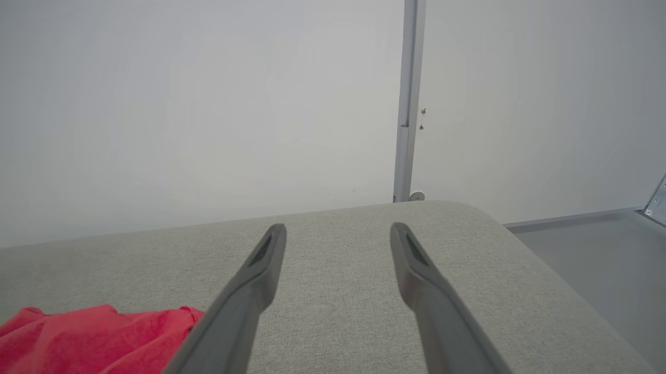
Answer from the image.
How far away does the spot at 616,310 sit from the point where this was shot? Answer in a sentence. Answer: It's roughly 0.656 m from the lens.
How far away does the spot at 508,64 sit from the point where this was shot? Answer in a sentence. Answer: It's roughly 0.607 m from the lens.
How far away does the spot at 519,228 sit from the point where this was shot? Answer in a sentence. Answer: It's roughly 0.878 m from the lens.
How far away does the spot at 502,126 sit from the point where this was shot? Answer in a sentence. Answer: It's roughly 0.681 m from the lens.
